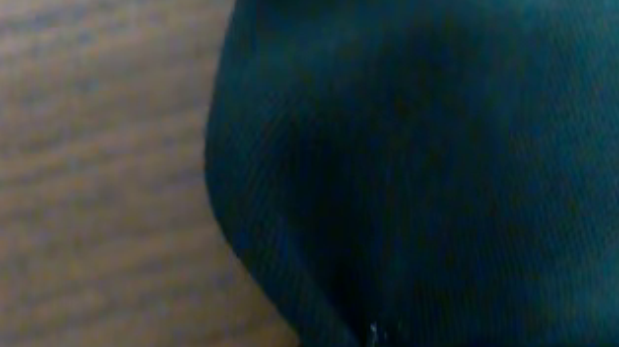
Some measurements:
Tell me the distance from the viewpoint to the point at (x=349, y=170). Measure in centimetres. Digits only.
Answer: 9.7
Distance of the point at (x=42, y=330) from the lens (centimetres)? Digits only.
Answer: 10.0
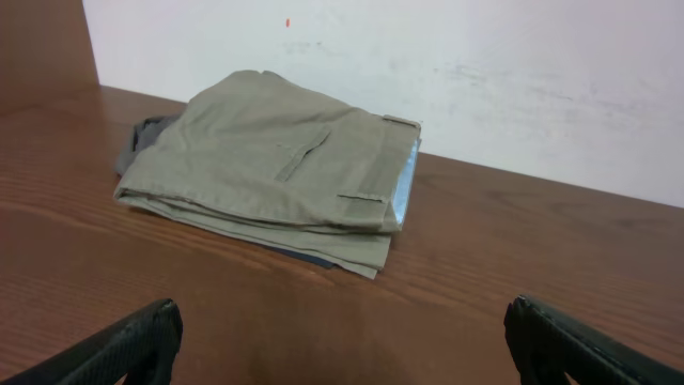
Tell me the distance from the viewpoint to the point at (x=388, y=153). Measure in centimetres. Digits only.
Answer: 41.9
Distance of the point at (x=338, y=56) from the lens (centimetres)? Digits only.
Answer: 54.5
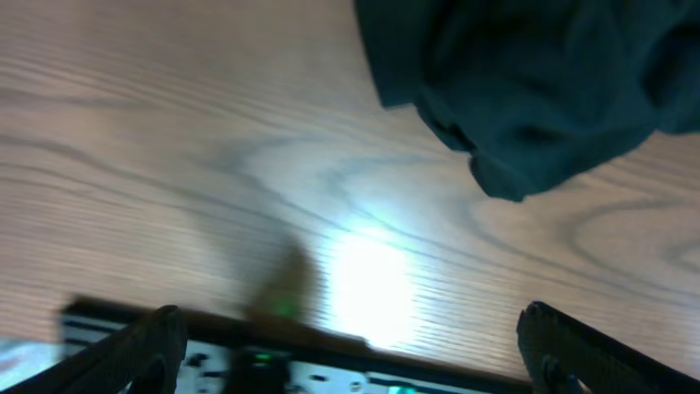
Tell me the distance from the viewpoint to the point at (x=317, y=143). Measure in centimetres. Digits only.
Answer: 29.6
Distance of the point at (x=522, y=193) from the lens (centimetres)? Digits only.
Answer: 26.8
